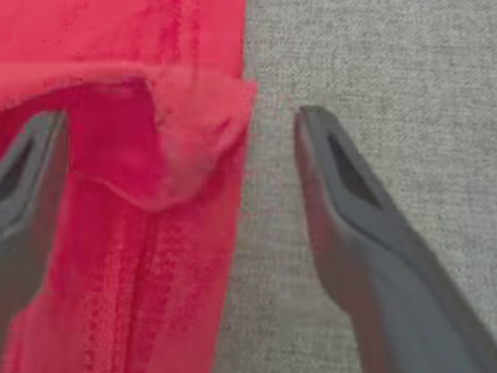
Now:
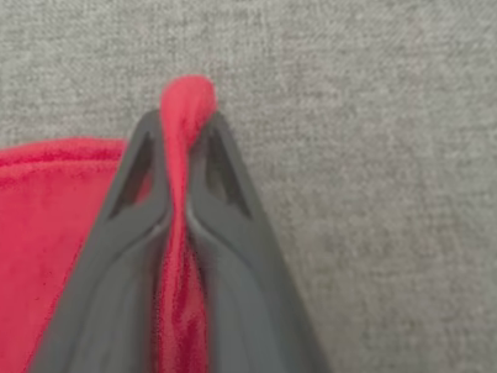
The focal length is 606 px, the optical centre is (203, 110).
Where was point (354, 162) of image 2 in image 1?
out of view
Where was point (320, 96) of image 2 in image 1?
out of view
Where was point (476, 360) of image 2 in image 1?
out of view
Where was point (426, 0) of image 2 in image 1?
out of view
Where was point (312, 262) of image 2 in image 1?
out of view
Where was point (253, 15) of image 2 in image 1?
out of view
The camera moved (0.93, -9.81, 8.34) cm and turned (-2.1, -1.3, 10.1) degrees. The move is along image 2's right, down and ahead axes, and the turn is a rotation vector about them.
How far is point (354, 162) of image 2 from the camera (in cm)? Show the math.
Same point in image 1: out of view, so can't triangulate
Estimated depth ~ 10.0 cm
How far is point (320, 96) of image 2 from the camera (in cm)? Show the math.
Same point in image 1: out of view, so can't triangulate
Estimated depth ~ 10.7 cm
